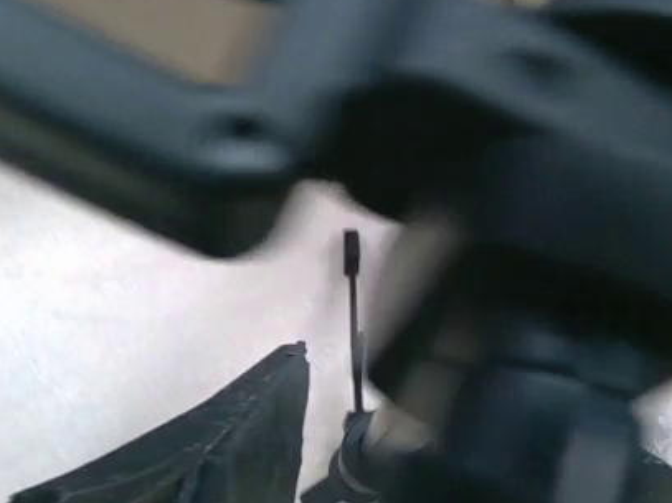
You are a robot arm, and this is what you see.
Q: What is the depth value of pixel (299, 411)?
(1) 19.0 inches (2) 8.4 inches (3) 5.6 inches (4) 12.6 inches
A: 3
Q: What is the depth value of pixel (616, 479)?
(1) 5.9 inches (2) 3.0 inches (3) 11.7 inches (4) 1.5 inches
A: 2
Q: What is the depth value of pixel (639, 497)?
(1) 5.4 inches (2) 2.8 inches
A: 2
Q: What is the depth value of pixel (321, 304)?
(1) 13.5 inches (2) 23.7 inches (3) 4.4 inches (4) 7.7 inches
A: 1
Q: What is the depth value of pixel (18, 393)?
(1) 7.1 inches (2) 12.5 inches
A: 2
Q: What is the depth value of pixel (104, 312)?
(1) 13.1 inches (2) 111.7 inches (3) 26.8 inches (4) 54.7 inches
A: 1
